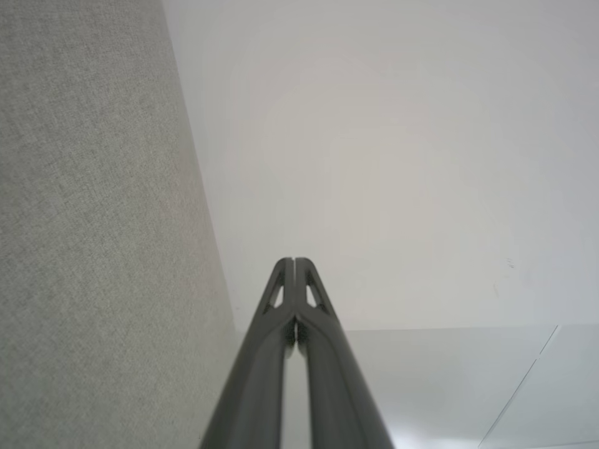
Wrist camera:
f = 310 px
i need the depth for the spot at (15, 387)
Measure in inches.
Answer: Around 5.7 in.
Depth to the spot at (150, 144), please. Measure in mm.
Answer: The camera is 270 mm from the spot at (150, 144).
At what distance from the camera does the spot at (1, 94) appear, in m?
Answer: 0.136 m.
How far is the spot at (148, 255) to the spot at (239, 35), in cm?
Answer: My estimate is 38.9 cm.
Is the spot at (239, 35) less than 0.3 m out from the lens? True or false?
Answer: False
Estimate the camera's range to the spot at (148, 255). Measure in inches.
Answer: That's 10.2 in.
